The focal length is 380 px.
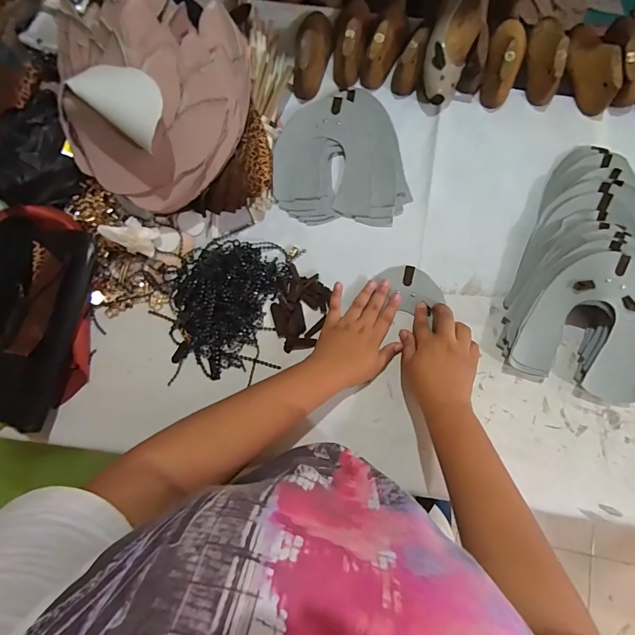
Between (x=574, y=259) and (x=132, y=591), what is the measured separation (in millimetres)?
520

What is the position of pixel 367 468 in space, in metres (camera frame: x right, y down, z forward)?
(0.045, 0.136, 0.340)

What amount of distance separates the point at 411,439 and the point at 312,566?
303 mm

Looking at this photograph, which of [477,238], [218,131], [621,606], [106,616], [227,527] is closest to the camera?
[106,616]

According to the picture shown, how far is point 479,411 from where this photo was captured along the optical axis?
47.4cm

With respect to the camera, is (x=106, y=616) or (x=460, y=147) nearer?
(x=106, y=616)

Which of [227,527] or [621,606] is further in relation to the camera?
[621,606]

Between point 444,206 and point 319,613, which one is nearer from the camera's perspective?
point 319,613

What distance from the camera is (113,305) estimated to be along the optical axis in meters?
0.49

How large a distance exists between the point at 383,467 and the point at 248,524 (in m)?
0.29

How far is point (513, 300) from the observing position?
0.48m

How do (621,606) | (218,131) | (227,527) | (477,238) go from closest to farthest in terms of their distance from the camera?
(227,527) < (218,131) < (477,238) < (621,606)

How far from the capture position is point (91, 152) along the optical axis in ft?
1.46

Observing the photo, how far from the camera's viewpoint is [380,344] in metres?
0.48

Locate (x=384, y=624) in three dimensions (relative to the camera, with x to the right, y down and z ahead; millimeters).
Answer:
(30, 138, 169)

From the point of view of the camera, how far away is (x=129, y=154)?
16.94 inches

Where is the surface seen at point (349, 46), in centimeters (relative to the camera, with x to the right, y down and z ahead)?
(4.4, -37.0, 51.4)

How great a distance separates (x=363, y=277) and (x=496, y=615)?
14.88 inches

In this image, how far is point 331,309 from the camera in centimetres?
47.2

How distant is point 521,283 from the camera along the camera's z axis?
19.37 inches

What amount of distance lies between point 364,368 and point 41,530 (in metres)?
0.32

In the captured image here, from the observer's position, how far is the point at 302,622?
16.1 centimetres

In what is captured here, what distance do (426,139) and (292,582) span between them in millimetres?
547
